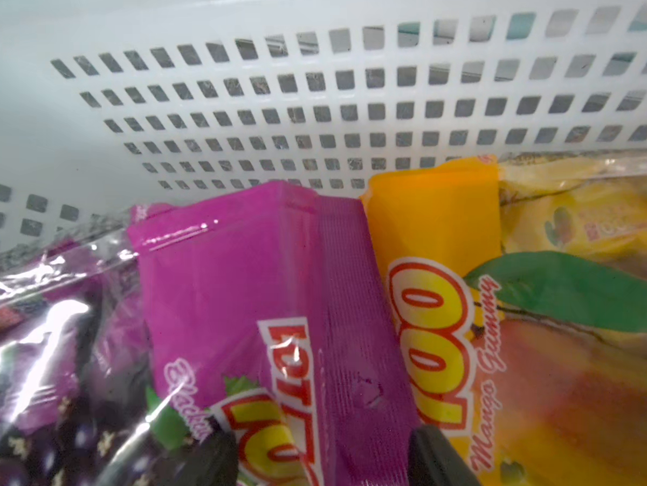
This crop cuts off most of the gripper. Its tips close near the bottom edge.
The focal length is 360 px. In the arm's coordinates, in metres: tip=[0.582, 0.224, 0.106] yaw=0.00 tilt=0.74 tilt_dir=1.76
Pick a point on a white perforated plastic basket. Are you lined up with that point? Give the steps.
White perforated plastic basket: pixel (321, 67)
Where the gripper would land if it went straight down: (324, 460)
Gap right in the image ~ -0.003 m
Gap up in the image ~ 0.120 m
Image right, in the arm's axes = (cos(yaw), sin(yaw)) = (cos(0.00), sin(0.00)) = (1.000, 0.000)
Image up, in the arm's axes = (-sin(yaw), cos(yaw)) = (0.000, 1.000)
Move = gap right * image right + gap up * image up = -0.003 * (1.000, 0.000) + 0.120 * (0.000, 1.000) = (-0.003, 0.120) m
Goal = tip + move = (0.582, 0.224) + (-0.003, 0.120) = (0.579, 0.344) m
Distance to move = sqrt((-0.003)**2 + 0.120**2) = 0.120 m
Lined up (within 0.02 m)? 0.120 >= 0.02, so no
